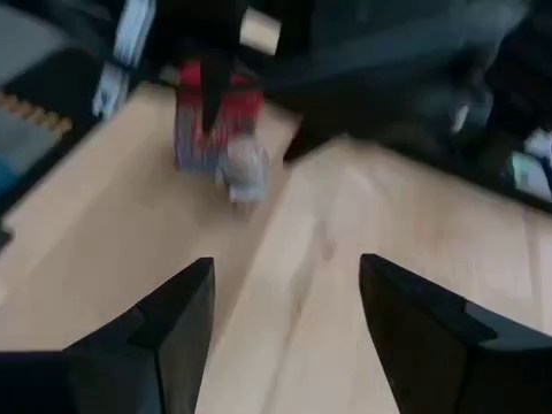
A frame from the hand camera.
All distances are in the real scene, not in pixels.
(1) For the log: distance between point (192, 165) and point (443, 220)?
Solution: 24.3 centimeters.
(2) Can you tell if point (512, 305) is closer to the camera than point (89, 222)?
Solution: No.
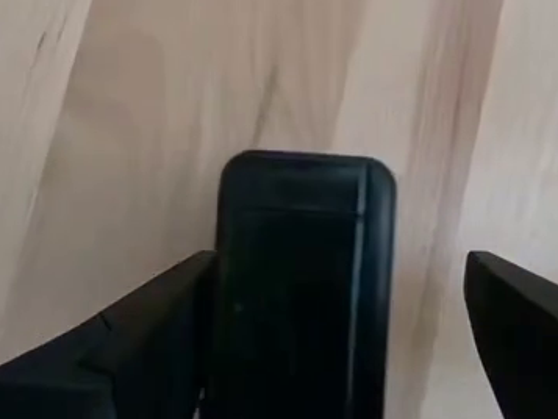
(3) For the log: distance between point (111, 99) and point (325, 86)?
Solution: 7.4 centimeters.
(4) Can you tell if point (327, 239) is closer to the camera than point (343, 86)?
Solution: Yes.
